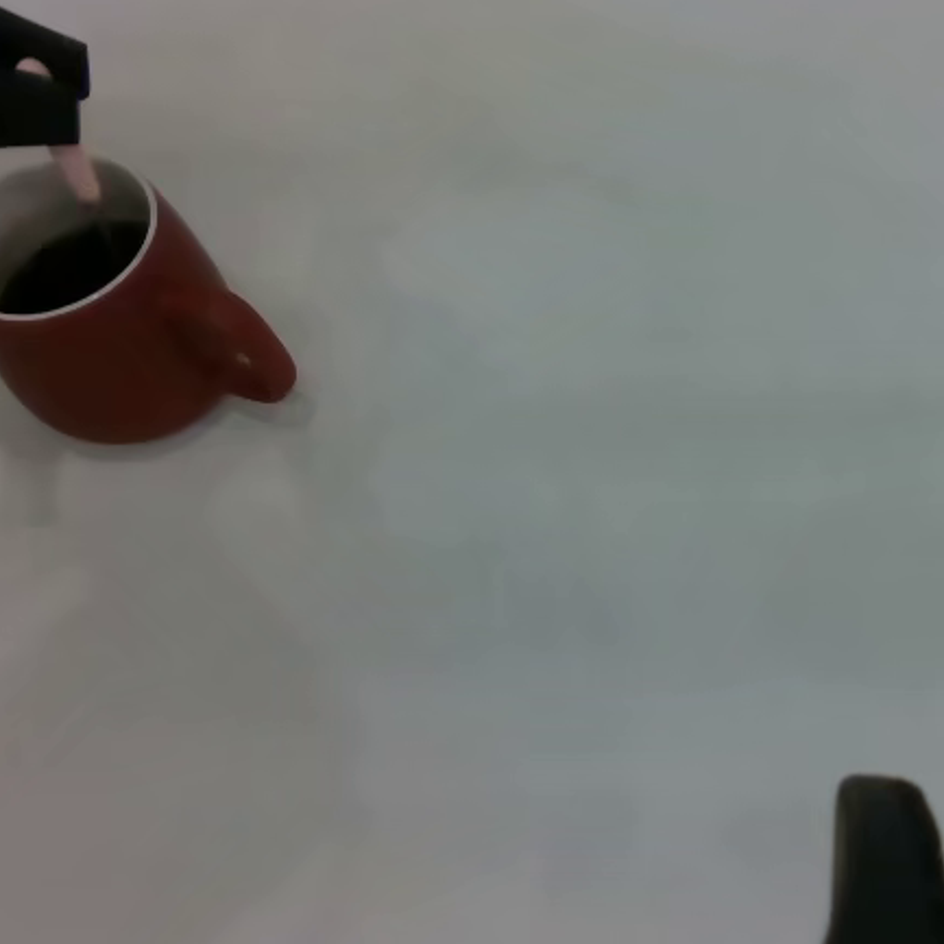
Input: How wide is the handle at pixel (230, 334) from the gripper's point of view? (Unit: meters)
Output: About 0.027 m
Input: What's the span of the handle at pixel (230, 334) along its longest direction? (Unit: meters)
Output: About 0.055 m
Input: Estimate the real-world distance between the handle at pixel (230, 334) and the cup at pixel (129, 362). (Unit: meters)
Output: About 0.041 m
